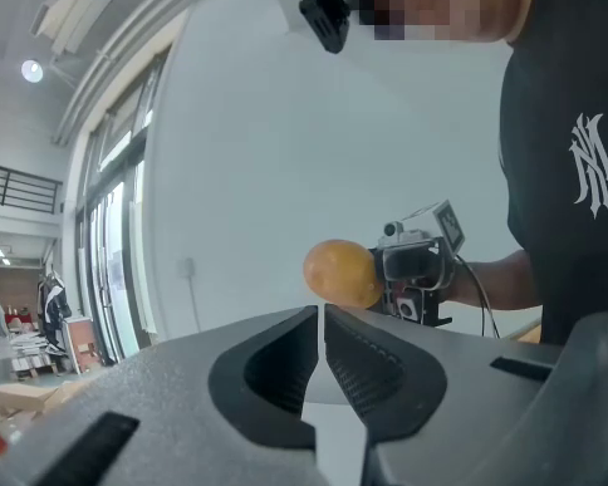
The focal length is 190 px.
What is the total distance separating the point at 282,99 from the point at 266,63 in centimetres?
31.8

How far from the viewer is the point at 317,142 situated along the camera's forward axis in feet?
2.195

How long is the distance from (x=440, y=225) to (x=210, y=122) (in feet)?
3.683

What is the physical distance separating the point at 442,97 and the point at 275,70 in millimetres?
797

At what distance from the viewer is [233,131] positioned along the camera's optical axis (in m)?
0.792

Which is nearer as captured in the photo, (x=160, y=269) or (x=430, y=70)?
(x=430, y=70)

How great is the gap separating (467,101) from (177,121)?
1567mm

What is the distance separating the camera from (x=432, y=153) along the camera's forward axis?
540 millimetres

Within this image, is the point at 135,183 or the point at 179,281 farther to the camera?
the point at 135,183

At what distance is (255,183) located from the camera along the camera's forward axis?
2.476 ft

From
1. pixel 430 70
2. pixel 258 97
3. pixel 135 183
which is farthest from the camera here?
pixel 135 183

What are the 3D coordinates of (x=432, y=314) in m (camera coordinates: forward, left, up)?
(0.205, -0.156, -0.094)

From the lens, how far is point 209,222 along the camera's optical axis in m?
0.834

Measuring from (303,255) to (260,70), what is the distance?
38.38 inches

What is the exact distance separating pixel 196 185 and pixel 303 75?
2.470ft

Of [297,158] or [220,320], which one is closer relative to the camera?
[297,158]

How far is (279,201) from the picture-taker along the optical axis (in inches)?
28.48

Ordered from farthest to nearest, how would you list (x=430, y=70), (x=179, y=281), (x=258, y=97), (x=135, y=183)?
(x=135, y=183), (x=179, y=281), (x=258, y=97), (x=430, y=70)

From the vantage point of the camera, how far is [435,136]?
530 millimetres

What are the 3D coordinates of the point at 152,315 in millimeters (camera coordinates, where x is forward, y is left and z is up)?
(944, 881, -457)

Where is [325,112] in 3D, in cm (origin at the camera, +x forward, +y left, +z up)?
(65.2, -8.8, 52.8)

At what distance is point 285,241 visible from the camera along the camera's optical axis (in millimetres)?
719

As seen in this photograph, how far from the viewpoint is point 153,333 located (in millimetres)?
1477
